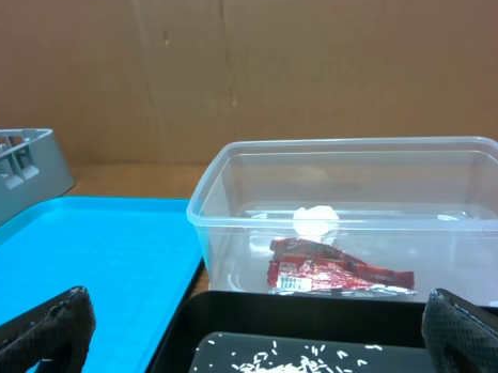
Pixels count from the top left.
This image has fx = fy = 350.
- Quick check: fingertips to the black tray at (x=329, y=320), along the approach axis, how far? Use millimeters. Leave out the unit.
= 137
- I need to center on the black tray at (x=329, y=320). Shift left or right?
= right
